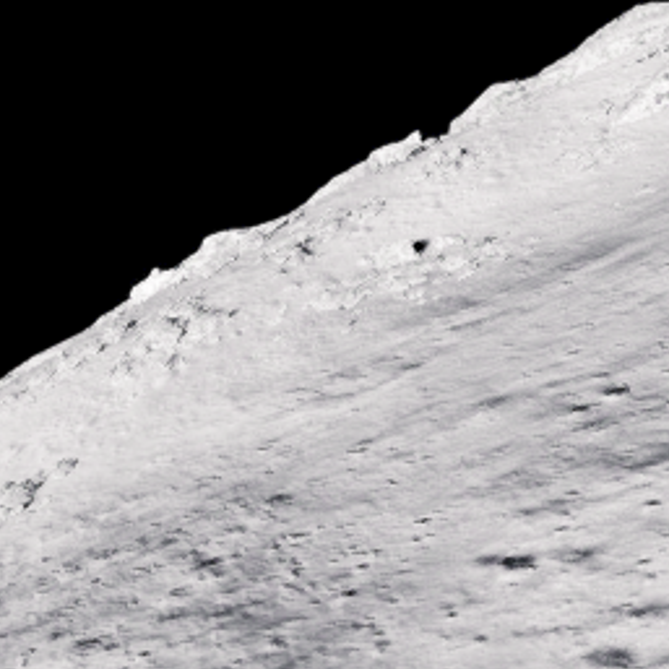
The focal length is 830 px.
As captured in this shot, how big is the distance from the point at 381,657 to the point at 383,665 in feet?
0.79

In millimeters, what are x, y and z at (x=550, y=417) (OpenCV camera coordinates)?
(5283, 1896, 20433)

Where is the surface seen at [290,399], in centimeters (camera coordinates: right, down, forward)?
(-169, 242, 3603)

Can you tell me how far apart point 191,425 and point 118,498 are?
197 inches

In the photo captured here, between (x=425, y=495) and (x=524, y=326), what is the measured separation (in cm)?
1052

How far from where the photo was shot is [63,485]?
40112mm

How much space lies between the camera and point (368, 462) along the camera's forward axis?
2387 cm

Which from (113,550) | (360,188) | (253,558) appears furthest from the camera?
(360,188)

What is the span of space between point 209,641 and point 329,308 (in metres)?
26.2

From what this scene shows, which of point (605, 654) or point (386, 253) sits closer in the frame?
point (605, 654)

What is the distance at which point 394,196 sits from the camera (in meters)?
55.5

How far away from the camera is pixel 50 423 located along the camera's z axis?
48.6 metres

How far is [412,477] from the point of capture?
2130 centimetres

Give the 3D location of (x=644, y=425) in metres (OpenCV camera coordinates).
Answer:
(6.66, 1.86, 17.89)

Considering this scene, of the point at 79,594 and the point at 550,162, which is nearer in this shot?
the point at 79,594

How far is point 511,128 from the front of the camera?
2286 inches

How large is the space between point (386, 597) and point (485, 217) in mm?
33171

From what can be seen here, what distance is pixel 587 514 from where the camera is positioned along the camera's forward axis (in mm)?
16040

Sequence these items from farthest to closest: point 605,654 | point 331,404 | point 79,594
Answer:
point 331,404 → point 79,594 → point 605,654

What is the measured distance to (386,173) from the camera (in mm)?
61346

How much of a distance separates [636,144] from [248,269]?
1011 inches

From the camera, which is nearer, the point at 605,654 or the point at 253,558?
the point at 605,654

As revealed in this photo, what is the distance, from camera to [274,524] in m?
23.0
